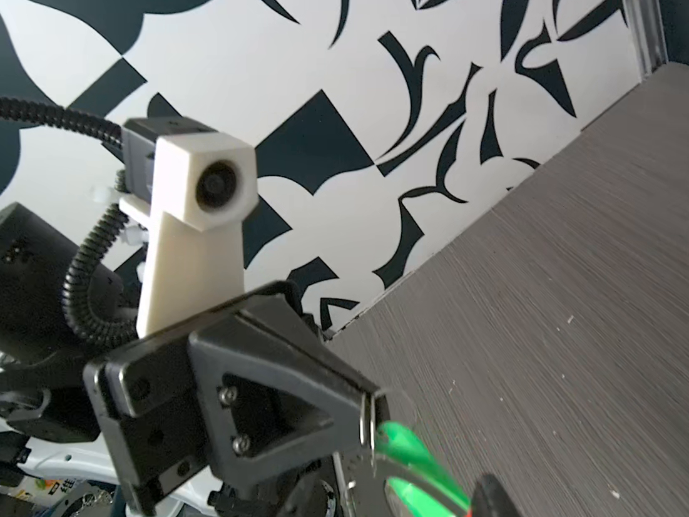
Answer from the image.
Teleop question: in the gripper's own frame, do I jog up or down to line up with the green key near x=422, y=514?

Down.

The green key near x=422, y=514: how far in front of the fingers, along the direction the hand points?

Around 0.028 m.

